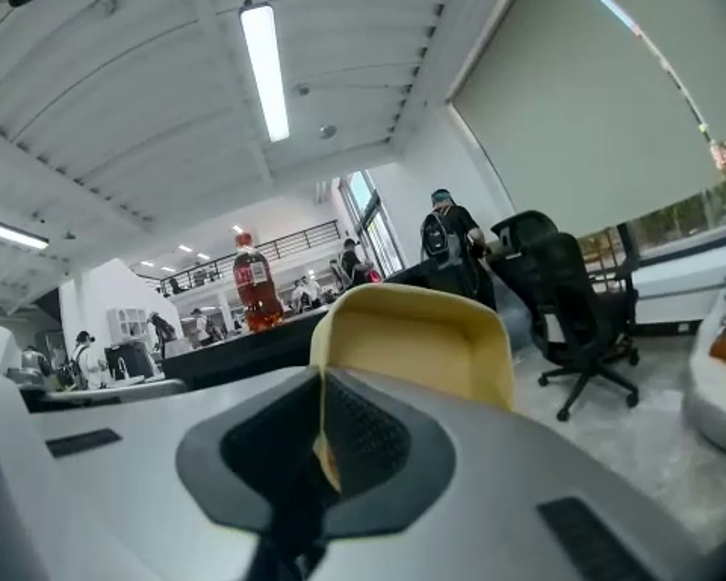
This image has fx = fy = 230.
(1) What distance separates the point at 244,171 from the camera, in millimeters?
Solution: 2254mm
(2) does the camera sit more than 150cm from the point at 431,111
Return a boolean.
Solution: True
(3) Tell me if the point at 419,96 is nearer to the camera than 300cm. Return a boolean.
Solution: True
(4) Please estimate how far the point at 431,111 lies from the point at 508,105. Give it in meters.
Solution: 0.833m
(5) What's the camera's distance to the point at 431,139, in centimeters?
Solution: 222.3cm
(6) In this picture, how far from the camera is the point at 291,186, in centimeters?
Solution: 262.6cm
